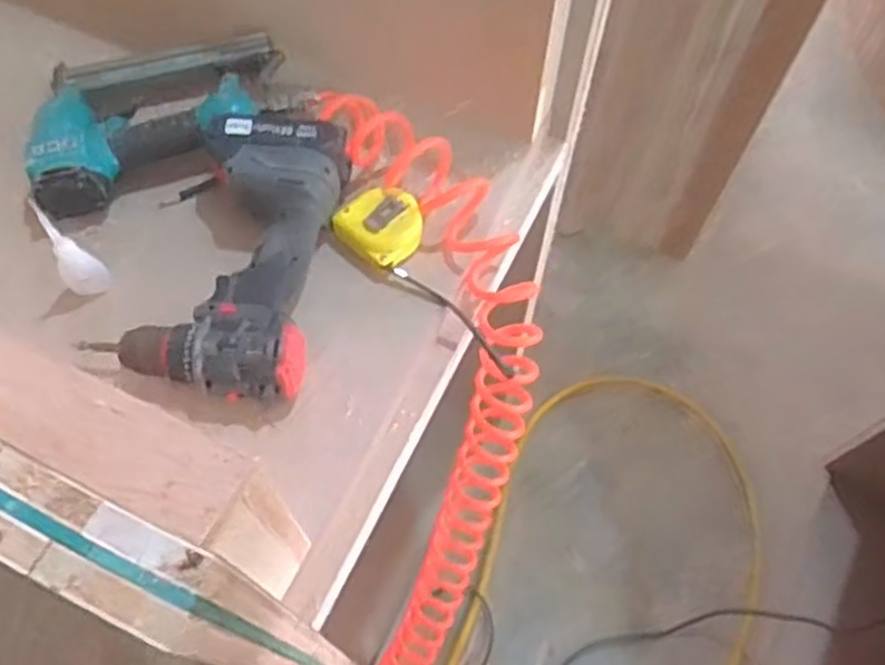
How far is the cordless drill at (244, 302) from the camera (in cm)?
61.4
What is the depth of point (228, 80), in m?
0.672
